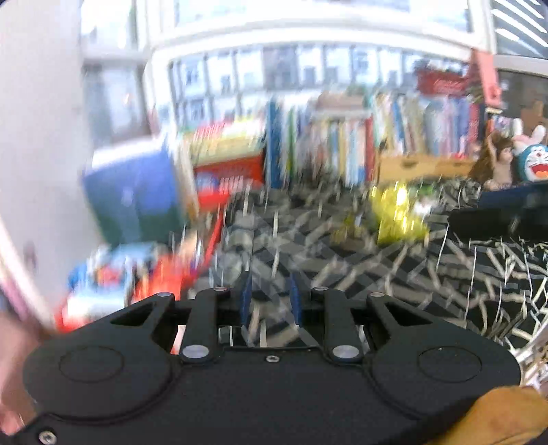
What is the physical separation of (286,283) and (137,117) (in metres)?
0.729

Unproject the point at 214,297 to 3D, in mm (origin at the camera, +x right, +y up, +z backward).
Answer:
(-21, -30, -91)

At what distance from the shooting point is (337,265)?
0.473 metres

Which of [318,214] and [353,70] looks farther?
[353,70]

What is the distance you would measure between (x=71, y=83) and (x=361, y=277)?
2.345 ft

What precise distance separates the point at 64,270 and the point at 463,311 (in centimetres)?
72.3

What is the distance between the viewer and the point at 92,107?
48.4 centimetres

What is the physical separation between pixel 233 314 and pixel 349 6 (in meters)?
1.037

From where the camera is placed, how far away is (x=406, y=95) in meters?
0.735

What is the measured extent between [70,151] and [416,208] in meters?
0.829

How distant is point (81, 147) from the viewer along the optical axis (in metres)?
0.425

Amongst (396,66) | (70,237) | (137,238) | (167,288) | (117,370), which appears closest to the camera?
(117,370)

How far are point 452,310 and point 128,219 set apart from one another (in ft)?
2.106

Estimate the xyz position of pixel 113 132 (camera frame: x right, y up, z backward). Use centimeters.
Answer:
(-45.0, 23.8, -59.8)

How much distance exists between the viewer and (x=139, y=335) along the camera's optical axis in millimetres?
60

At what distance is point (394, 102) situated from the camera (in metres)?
0.748

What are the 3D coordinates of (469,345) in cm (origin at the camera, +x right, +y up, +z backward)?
(5.5, -3.6, -4.8)

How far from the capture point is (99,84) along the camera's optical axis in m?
0.508

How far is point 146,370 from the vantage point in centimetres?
4.8

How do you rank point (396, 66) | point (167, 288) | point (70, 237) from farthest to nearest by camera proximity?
point (396, 66) > point (70, 237) > point (167, 288)

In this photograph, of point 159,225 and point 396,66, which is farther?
point 396,66

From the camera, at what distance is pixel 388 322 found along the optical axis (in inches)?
2.73

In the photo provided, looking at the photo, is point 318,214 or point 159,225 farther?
point 318,214
